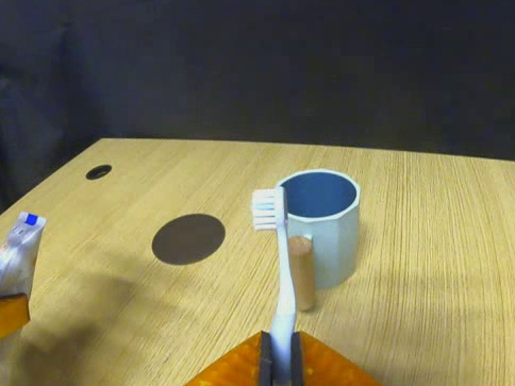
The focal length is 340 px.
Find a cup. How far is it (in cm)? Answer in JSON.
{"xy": [321, 190], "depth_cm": 32.2}
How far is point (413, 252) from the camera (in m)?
0.353
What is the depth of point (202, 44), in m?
0.472
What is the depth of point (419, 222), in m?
0.392
